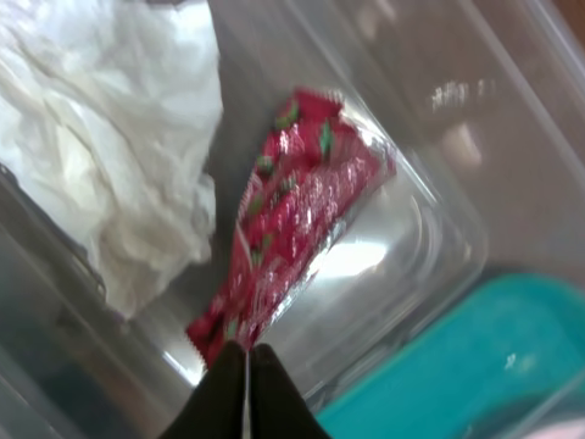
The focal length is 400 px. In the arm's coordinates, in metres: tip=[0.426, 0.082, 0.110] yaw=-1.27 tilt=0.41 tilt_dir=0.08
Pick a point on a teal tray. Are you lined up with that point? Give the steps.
Teal tray: pixel (522, 335)
Spot straight below the gripper: (227, 283)
Offset right in the picture ≈ 0.167 m
Offset up in the picture ≈ -0.036 m
Picture right, in the arm's axes = (cos(yaw), sin(yaw)) = (cos(-1.27), sin(-1.27)) = (0.296, -0.955)
Picture up, in the arm's axes = (-sin(yaw), cos(yaw)) = (0.955, 0.296)
Move = offset right × picture right + offset up × picture up = 0.167 × (0.296, -0.955) + (-0.036) × (0.955, 0.296) = (0.015, -0.170) m
Goal = tip + move = (0.426, 0.082) + (0.015, -0.170) = (0.441, -0.088) m
Distance to move = √(0.015² + (-0.170)²) = 0.171 m
Lined up (within 0.02 m)? 0.171 ≥ 0.02, so no
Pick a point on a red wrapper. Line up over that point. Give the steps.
Red wrapper: pixel (316, 170)
Spot straight below the gripper: (227, 283)
Offset right in the picture ≈ 0.037 m
Offset up in the picture ≈ 0.052 m
Picture right, in the arm's axes = (cos(yaw), sin(yaw)) = (cos(-1.27), sin(-1.27)) = (0.296, -0.955)
Picture up, in the arm's axes = (-sin(yaw), cos(yaw)) = (0.955, 0.296)
Move = offset right × picture right + offset up × picture up = 0.037 × (0.296, -0.955) + 0.052 × (0.955, 0.296) = (0.061, -0.020) m
Goal = tip + move = (0.426, 0.082) + (0.061, -0.020) = (0.487, 0.062) m
Distance to move = √(0.061² + (-0.020)²) = 0.064 m
Lined up already (within 0.02 m)? 0.064 ≥ 0.02, so no
